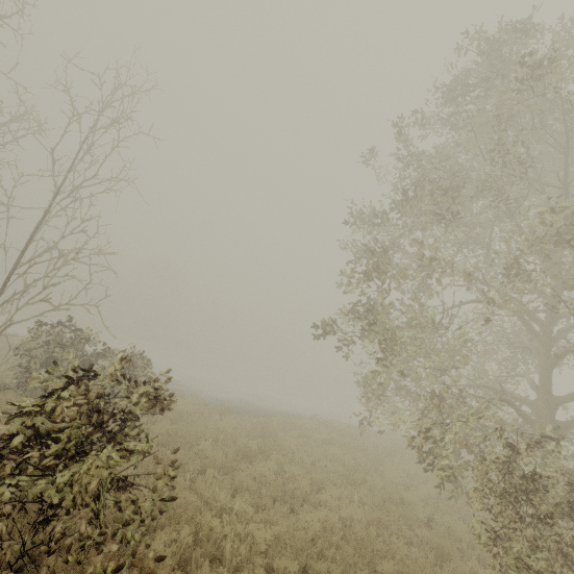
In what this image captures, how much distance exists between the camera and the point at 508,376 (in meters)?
11.8

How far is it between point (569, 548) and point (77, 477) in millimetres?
6330

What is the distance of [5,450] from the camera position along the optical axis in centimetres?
387

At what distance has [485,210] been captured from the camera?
10.7 metres

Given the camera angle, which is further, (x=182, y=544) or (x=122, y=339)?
(x=122, y=339)

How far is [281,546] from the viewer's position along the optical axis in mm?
6005

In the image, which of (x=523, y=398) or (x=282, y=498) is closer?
(x=282, y=498)

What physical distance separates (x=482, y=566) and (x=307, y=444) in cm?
639

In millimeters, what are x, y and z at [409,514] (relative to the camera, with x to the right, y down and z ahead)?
(2999, 5572, 8514)

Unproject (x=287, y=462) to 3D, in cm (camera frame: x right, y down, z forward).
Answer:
(-2, 488, 950)

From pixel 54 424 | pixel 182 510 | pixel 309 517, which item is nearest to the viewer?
pixel 54 424

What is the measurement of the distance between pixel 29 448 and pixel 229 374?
3309 cm

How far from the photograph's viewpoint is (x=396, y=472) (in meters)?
11.6

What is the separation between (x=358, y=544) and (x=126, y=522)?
4565 millimetres

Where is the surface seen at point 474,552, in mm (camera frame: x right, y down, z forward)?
(4006, 5695, 7517)

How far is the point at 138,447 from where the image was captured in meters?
4.05

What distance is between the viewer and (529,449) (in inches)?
214

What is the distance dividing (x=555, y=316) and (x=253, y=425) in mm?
10851

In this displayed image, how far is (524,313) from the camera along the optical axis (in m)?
10.1

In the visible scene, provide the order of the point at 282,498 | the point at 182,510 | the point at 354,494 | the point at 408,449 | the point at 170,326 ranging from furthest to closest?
1. the point at 170,326
2. the point at 408,449
3. the point at 354,494
4. the point at 282,498
5. the point at 182,510

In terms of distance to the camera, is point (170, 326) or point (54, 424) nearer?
point (54, 424)

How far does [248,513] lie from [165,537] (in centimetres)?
237
